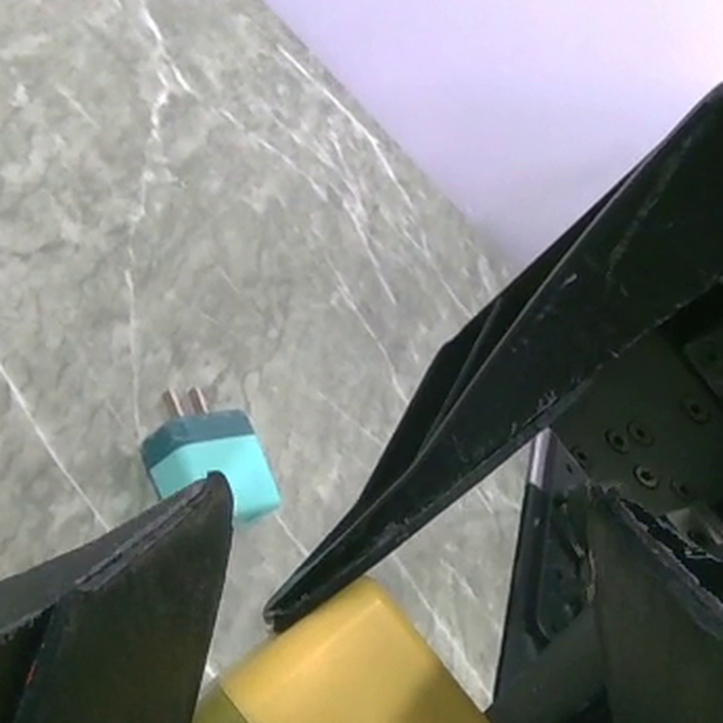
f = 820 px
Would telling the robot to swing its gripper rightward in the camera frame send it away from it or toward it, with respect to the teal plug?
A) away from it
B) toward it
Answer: A)
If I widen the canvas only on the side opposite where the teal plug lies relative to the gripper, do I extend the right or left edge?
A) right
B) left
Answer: A)
